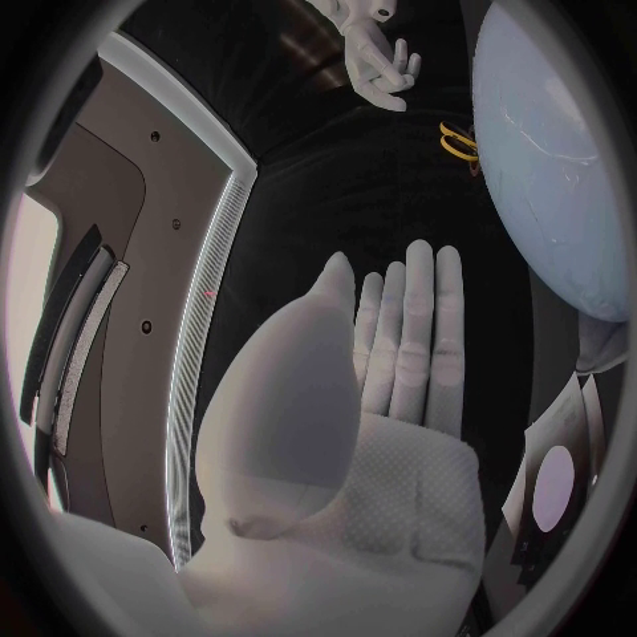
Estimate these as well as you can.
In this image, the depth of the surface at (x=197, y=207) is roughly 1.05 m.
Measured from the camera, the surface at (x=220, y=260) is 1.29 m away.
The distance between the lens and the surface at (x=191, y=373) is 1.17 m.
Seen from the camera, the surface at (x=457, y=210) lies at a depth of 0.55 m.
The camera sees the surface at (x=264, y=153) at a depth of 1.28 m.
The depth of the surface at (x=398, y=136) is 0.75 m.
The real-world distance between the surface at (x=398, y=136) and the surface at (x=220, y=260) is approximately 1.42 m.
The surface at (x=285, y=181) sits 1.16 m from the camera.
